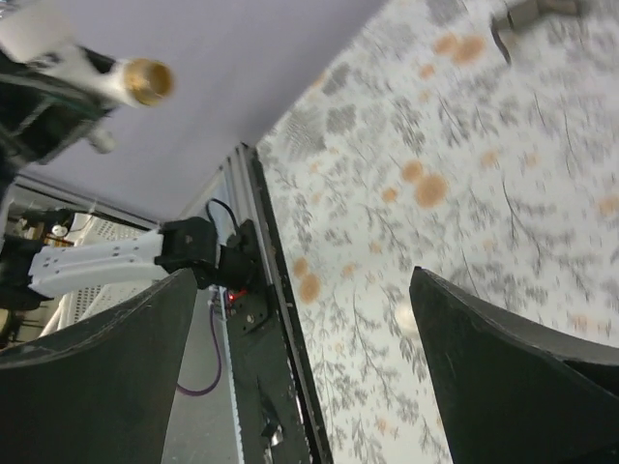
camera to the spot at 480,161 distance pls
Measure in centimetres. around 39.1 cm
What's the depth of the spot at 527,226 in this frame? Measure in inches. around 13.3 in
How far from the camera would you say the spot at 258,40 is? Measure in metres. around 0.653 m
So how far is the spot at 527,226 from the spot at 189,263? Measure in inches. around 15.5 in
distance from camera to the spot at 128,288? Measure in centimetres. around 83.0 cm
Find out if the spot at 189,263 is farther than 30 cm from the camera yes
